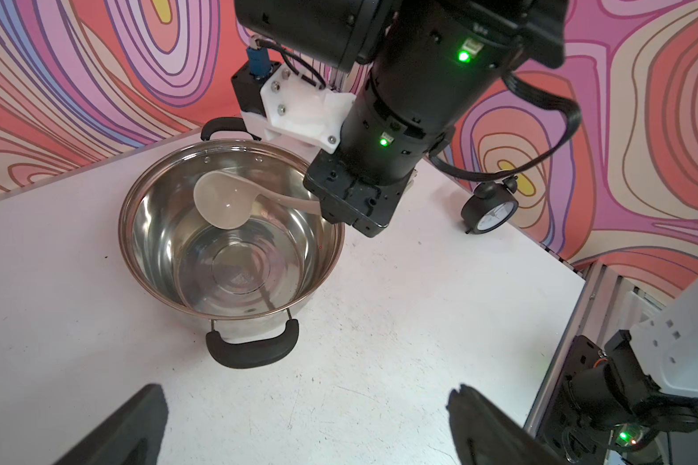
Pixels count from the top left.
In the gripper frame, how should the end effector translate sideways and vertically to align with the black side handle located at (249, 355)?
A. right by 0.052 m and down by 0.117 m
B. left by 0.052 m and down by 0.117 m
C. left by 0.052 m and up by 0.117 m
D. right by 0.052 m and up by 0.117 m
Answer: B.
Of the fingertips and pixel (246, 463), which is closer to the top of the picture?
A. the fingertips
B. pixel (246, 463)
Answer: A.
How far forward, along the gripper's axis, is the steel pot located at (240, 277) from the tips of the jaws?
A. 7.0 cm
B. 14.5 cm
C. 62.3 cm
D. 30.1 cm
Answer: D.
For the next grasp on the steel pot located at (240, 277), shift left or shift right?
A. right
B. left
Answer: B.
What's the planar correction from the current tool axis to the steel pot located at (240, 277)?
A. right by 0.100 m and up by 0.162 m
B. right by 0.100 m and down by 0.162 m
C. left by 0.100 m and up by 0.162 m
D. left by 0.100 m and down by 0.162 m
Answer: D.
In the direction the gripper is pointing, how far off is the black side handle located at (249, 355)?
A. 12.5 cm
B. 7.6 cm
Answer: A.
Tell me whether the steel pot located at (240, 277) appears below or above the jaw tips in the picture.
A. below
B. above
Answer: B.
